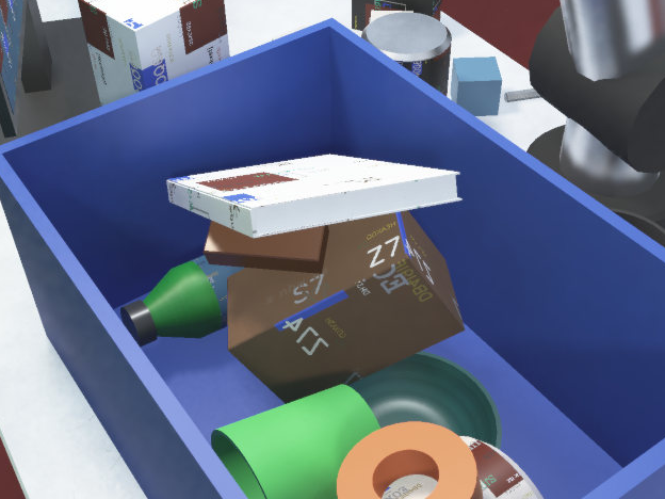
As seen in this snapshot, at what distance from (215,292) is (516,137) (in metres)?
0.345

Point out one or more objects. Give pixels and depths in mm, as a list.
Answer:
- block (476, 84): 828 mm

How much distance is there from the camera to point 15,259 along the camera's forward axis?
2.379 ft

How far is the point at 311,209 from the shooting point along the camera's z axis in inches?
18.25

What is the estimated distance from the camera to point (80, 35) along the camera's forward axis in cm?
95.2

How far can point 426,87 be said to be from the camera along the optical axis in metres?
0.589

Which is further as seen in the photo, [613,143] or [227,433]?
[613,143]

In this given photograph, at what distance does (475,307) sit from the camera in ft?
2.115

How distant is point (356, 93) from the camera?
25.81 inches

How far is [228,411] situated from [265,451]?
0.133m

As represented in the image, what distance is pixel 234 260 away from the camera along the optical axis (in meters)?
0.546

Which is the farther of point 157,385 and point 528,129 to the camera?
point 528,129

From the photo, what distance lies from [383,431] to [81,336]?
0.603 ft

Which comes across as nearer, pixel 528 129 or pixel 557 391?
pixel 557 391

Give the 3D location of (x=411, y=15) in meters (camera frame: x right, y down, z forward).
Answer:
(0.067, -0.197, 0.772)

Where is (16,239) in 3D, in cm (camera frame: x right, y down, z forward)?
(-20.4, -0.6, 58.7)

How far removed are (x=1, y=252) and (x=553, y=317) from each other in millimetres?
434

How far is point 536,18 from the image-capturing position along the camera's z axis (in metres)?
2.780
